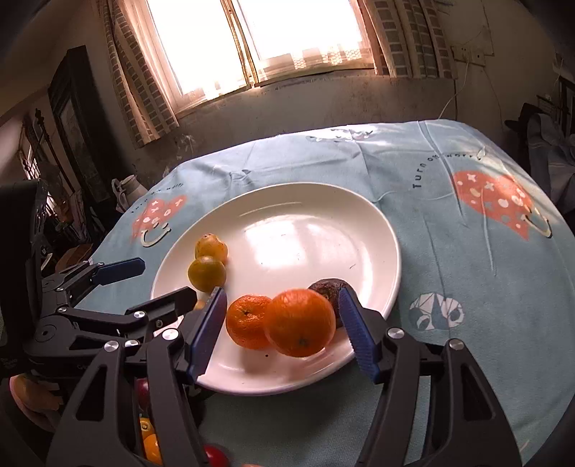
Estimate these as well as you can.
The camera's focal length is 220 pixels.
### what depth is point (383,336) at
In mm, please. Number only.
73

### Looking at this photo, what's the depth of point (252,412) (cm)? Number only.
13

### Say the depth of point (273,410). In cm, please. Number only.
12

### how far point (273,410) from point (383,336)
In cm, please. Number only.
11

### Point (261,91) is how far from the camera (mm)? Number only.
842

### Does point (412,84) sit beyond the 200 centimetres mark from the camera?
No

